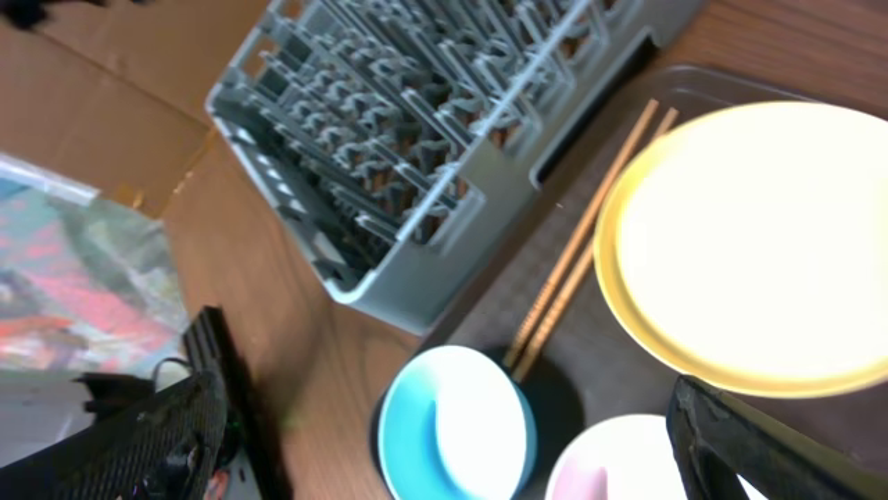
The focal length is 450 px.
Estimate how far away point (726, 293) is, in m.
0.283
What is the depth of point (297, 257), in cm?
55.8
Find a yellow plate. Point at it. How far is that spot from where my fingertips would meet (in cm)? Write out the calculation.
Where the fingertips would meet: at (439, 413), depth ≈ 9.5 cm
Yellow plate: at (741, 231), depth ≈ 29.0 cm
Forward = object depth - fingertip depth = 29.0 - 9.5 = 19.5 cm
Right of the fingertips ≈ 19.6 cm
Down from the fingertips ≈ -4.6 cm
Straight-line distance = √(forward² + right² + down²) = √(19.5² + 19.6² + (-4.6)²) = 28.0 cm
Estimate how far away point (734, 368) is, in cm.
26.6
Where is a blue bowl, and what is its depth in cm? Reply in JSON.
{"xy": [458, 429], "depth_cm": 35.4}
